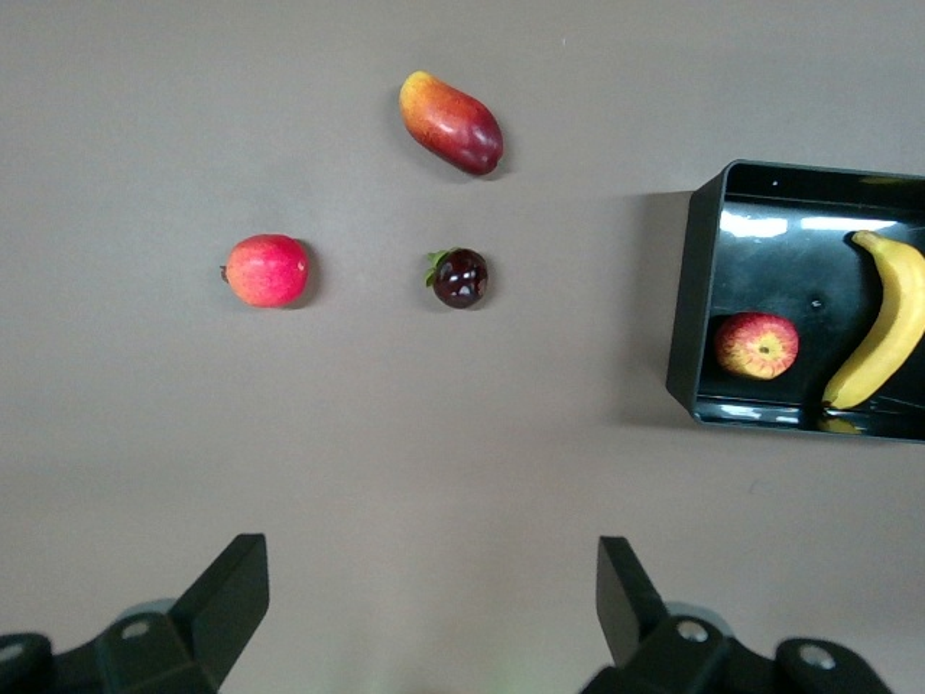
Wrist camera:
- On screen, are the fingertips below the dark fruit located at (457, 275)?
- yes
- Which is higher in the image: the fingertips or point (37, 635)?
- the fingertips
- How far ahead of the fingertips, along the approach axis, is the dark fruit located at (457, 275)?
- 40.5 cm
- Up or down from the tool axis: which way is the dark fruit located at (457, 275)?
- up
